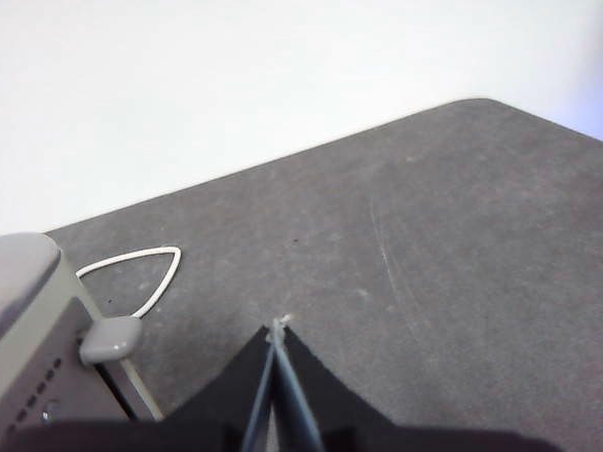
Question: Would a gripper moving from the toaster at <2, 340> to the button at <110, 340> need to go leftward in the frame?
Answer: No

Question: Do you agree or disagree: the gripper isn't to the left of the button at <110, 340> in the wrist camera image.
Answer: Agree

